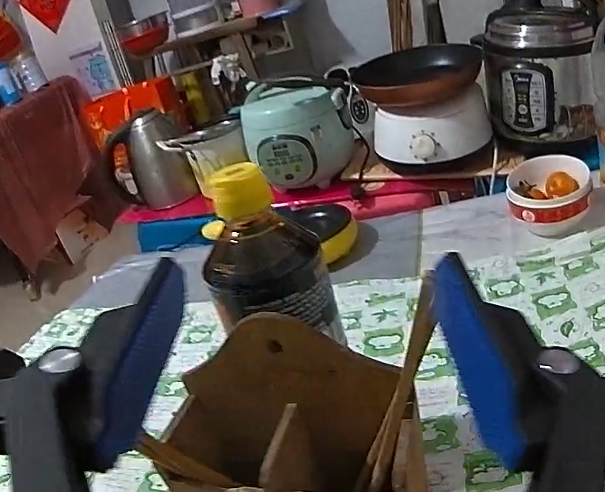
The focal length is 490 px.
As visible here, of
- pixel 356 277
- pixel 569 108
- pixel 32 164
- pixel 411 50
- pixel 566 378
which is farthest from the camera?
pixel 32 164

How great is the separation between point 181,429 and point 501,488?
0.752ft

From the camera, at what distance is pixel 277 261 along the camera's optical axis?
27.4 cm

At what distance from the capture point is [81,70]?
2255mm

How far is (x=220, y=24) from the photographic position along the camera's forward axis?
2.003 metres

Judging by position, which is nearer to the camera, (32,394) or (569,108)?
(32,394)

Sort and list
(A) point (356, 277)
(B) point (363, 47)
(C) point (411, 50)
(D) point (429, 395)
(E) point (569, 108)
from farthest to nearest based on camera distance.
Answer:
(B) point (363, 47) → (C) point (411, 50) → (E) point (569, 108) → (A) point (356, 277) → (D) point (429, 395)

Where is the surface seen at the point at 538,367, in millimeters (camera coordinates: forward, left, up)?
(83, -44, -25)

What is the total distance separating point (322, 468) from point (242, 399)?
0.075 m

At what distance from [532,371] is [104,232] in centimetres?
234.0

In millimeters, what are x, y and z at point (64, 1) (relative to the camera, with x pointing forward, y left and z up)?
(2060, 1249, 1190)

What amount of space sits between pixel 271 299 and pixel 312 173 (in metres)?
0.675

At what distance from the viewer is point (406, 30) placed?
2121 mm

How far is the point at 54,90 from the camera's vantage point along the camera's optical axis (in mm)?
1879

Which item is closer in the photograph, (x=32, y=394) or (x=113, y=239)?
(x=32, y=394)

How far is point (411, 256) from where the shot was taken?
2.151 feet

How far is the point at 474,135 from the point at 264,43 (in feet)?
4.974

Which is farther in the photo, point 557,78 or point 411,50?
point 411,50

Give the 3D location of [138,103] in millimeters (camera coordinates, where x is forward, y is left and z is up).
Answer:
(1950, 710, 591)

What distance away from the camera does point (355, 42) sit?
7.462 feet

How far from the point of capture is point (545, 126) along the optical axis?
741mm

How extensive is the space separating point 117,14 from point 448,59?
2.071 meters

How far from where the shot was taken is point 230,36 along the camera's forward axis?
2.013 metres
